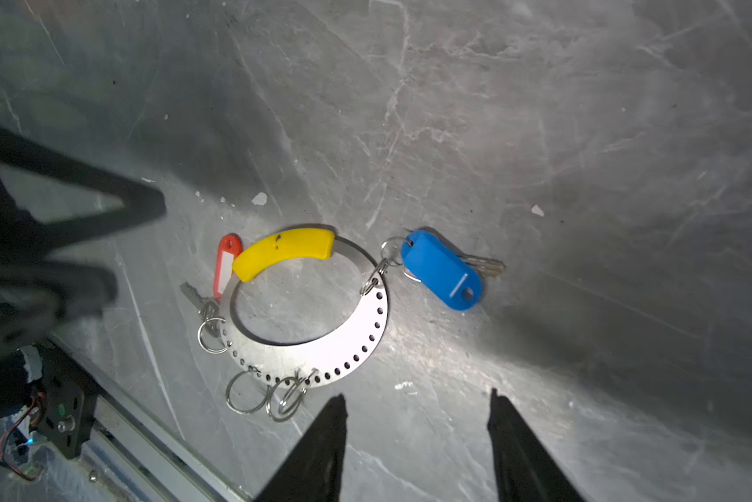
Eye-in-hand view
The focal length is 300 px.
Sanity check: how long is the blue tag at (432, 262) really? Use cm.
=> I make the blue tag at (432, 262) about 4.7 cm.
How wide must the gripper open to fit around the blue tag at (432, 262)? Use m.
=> I'd estimate 0.022 m.
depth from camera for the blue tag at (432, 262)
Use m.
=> Looks like 0.154 m.
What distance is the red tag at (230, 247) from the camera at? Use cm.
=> 21.3 cm or so.
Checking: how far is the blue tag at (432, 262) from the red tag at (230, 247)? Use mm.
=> Estimated: 154 mm.
